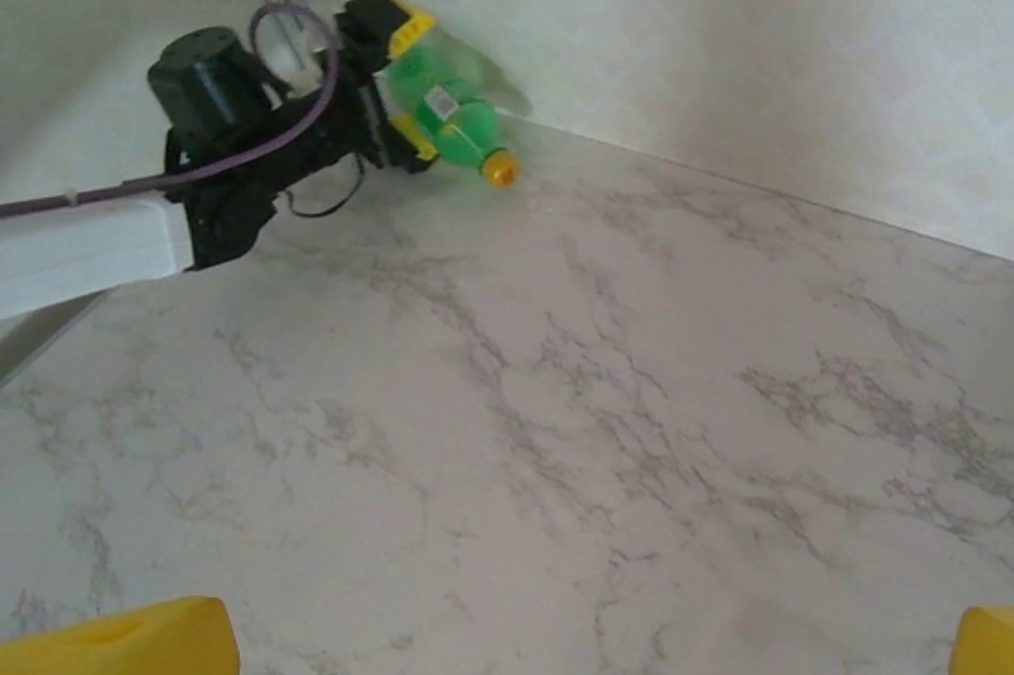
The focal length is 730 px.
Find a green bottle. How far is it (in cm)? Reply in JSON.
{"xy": [428, 87], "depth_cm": 65.4}
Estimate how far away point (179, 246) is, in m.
0.502
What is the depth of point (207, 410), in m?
0.562
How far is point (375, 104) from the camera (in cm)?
59.5
